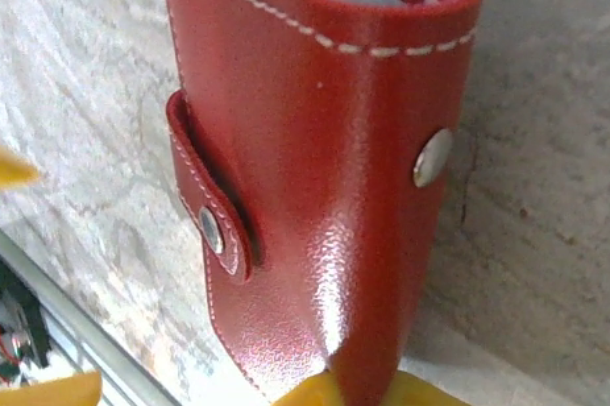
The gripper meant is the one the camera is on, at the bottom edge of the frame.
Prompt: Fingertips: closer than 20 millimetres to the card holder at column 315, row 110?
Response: No

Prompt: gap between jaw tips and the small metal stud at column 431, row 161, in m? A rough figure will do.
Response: The small metal stud at column 431, row 161 is 0.05 metres away.

